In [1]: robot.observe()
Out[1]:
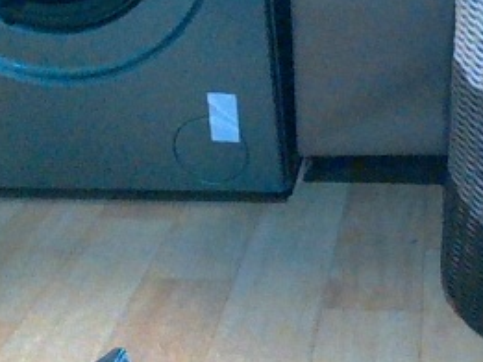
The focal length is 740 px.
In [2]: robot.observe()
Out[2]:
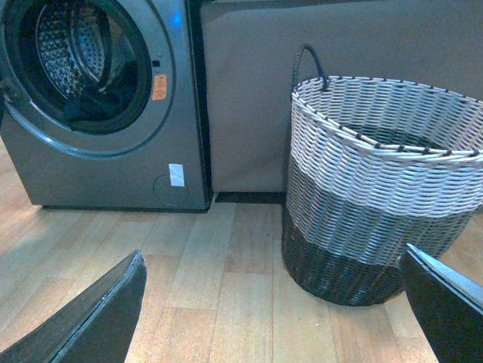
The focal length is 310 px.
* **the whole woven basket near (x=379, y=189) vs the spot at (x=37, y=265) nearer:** The whole woven basket near (x=379, y=189).
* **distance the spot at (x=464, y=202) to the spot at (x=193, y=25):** 69 cm.
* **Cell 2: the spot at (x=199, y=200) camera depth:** 97 cm.
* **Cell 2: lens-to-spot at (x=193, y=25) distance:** 75 cm.
